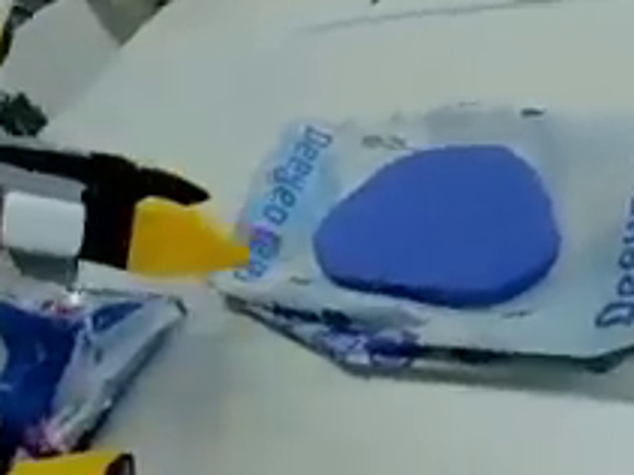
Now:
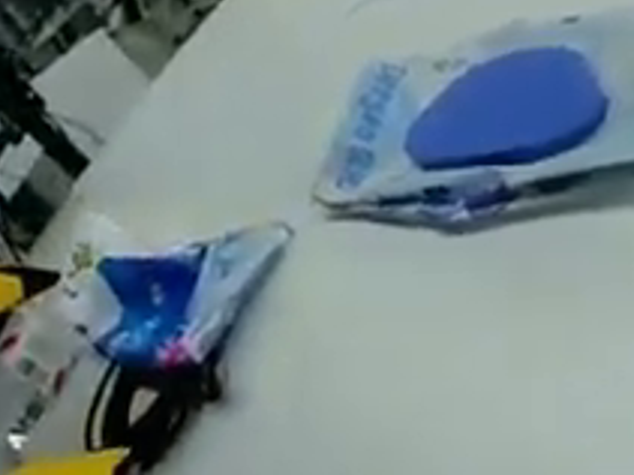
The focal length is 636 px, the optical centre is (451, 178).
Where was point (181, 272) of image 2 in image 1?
[63, 337]
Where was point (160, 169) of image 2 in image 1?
hidden
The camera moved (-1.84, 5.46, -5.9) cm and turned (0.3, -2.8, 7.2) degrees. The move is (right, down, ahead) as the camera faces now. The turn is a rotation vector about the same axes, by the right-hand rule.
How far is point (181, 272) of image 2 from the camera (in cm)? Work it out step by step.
Match in image 1: (63, 337)
Lens distortion: too large to triangulate
Depth by eye ≈ 34.7 cm
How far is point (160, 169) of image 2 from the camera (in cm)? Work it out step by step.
Match in image 1: hidden, so can't triangulate
Depth by eye ≈ 58.4 cm
